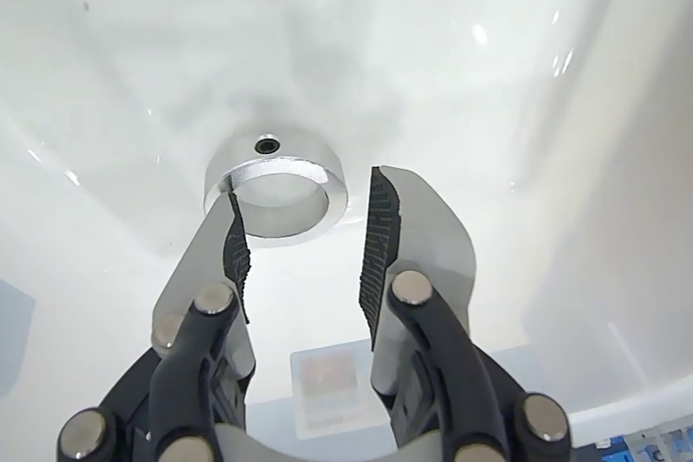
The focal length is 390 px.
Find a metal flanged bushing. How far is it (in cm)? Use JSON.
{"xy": [294, 203], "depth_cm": 14.9}
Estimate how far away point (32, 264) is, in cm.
15.6
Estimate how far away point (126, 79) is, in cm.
10.8
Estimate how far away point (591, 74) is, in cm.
13.1
